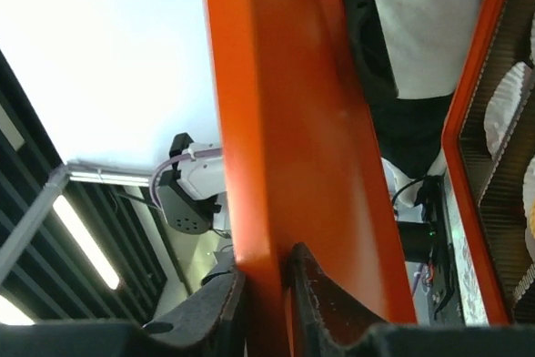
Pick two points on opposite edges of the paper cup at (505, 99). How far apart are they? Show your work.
Physical span ≈ 7.8 cm
Opposite edges: (485, 141), (523, 63)
Span in the image = √((523 - 485)² + (141 - 63)²) = 87 px
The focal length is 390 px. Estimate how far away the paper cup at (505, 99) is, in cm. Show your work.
Distance from the camera = focal length × physical span / span in the image = 390 × 7.8 / 87 = 35.0 cm
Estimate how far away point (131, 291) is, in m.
3.442
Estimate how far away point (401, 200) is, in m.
0.652
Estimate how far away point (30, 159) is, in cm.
237.8
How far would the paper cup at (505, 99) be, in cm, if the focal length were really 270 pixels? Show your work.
Distance from the camera = focal length × physical span / span in the image = 270 × 7.8 / 87 = 24.2 cm
